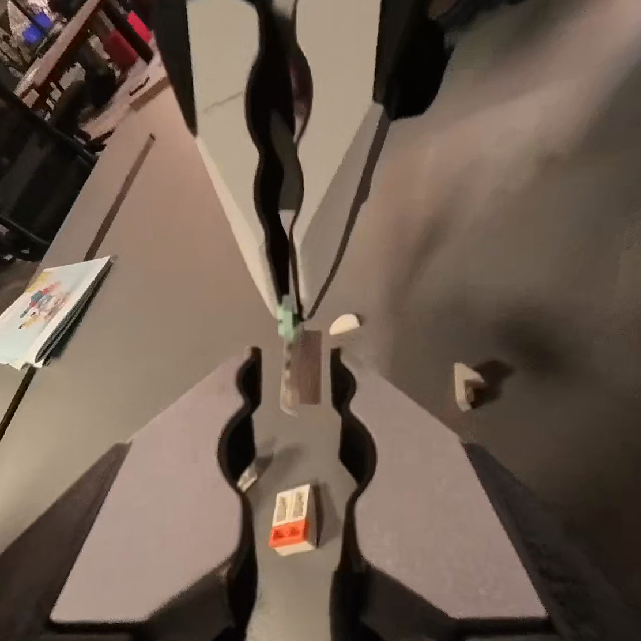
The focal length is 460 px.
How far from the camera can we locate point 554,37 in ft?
0.871

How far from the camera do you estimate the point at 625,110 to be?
211mm

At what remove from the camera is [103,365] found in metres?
0.358

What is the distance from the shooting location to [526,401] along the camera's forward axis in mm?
158

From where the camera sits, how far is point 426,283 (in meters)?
0.216

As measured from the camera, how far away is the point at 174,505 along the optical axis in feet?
0.246

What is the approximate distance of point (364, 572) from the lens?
0.213 ft

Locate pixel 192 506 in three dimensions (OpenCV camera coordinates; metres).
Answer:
(-0.022, 0.033, 0.075)

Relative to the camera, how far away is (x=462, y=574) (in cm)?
6.5

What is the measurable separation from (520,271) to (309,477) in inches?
4.67

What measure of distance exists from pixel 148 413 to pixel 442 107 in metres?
0.250

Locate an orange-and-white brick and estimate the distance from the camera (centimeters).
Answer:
(293, 518), 17.1 centimeters

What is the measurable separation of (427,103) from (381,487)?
0.466 feet

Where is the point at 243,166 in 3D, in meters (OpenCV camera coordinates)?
(-0.025, -0.045, 0.156)

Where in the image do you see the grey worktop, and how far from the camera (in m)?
(618, 266), 0.170 m

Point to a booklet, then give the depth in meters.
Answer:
[46,311], 0.462 meters

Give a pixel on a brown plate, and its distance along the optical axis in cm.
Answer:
(302,371), 14.2 cm
